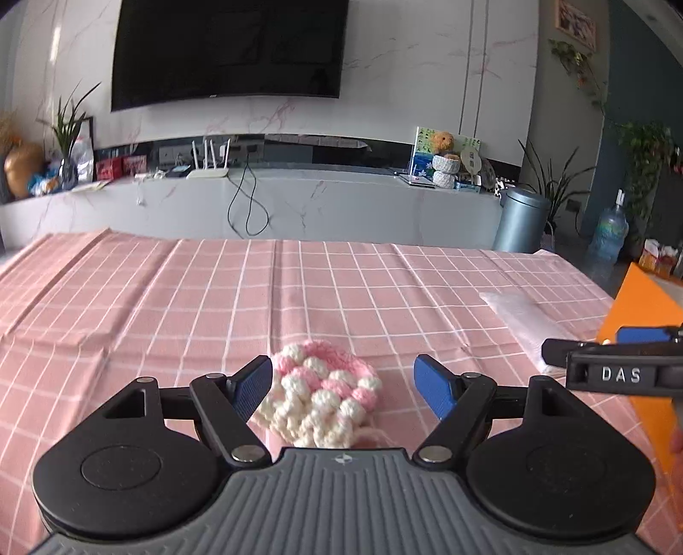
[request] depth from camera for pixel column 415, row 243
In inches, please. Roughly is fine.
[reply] Close to 64 in.
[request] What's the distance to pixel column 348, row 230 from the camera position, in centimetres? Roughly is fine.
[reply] 154 cm from the camera.
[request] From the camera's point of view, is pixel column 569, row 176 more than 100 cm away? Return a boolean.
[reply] true
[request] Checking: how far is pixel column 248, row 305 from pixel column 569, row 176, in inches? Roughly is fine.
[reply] About 93 in apart.
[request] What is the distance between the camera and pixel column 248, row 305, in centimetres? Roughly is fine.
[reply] Its depth is about 34 cm.
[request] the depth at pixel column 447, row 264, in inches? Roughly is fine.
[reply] The camera is 19 in from pixel column 447, row 264.
